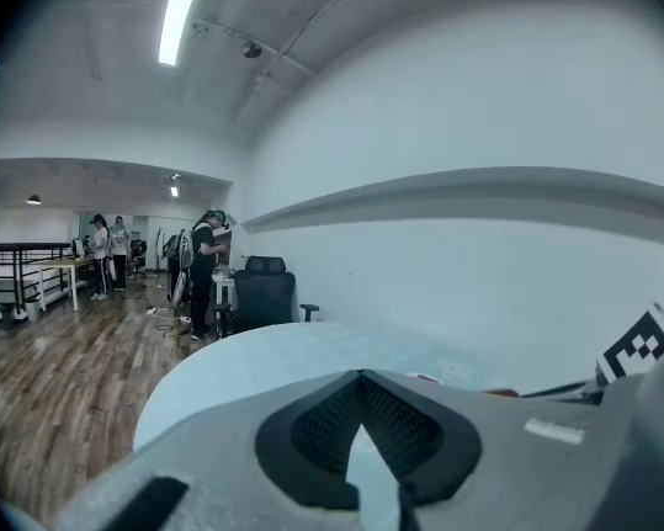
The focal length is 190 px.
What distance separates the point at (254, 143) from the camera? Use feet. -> 9.2
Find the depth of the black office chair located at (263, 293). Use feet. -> 5.1
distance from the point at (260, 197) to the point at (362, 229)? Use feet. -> 5.2
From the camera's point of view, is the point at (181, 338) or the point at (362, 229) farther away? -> point at (181, 338)
